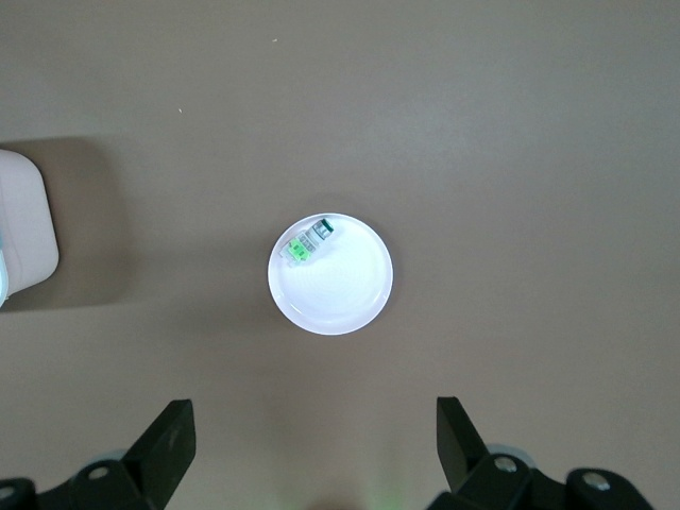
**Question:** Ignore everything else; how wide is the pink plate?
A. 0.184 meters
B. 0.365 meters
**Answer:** A

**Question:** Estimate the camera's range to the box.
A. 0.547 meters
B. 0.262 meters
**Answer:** A

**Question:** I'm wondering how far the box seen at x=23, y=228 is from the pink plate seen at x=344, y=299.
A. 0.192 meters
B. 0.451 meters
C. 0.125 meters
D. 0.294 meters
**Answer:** B

